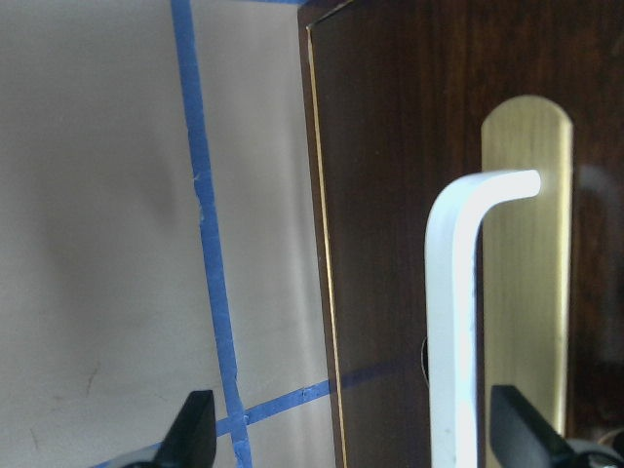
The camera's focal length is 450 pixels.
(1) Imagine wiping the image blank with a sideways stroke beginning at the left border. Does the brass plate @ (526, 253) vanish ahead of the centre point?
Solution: no
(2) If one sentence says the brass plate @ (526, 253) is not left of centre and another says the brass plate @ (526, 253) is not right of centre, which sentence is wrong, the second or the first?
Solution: the second
